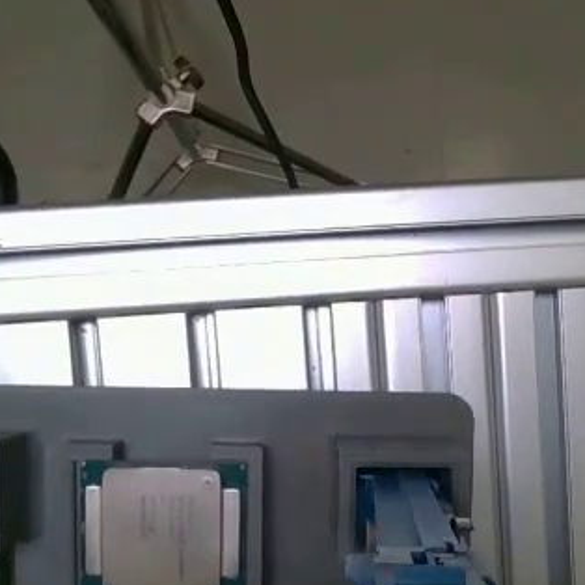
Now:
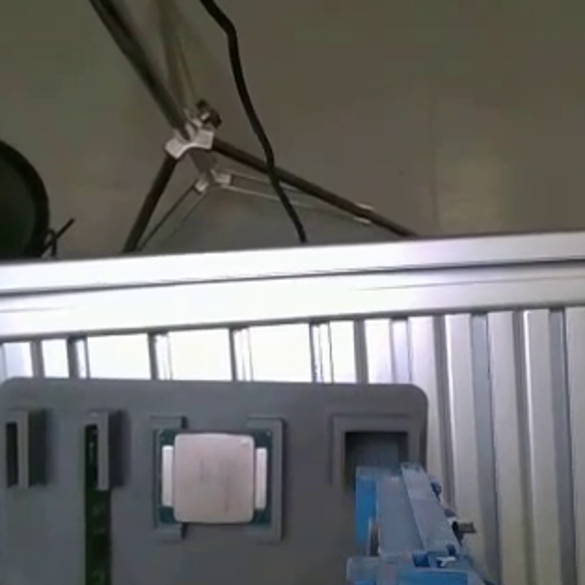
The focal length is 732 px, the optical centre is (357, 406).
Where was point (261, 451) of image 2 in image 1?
[232, 493]
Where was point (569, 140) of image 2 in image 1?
out of view
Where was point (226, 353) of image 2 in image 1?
[183, 348]
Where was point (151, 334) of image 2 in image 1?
[76, 321]
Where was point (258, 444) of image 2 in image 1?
[226, 482]
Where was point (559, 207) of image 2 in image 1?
hidden
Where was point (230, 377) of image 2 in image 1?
[188, 382]
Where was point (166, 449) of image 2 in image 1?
[91, 491]
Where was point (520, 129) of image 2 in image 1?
[539, 103]
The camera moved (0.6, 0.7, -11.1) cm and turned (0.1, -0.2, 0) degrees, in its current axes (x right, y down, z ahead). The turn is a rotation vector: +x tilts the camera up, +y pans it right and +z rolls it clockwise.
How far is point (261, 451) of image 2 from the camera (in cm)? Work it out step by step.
Match in image 1: (232, 493)
Lens distortion: small
Corrected for the turn = (232, 493) rotated by (-0.1, 0.2, 0) degrees = (235, 494)
Parallax in y = 494 - 451 = 43 px
Pixels from centre = 494 - 406 = 88 px
Depth = (focal length * move down - pixels from centre * move ahead) / parallax = (732 * 0.7 - 88 * (-11.1)) / 43 = (512.4 - (-976.8)) / 43 = 1489.2 / 43 = 34.6 cm
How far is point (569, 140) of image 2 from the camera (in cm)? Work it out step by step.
Match in image 1: out of view, so can't triangulate
Depth: about 118.0 cm
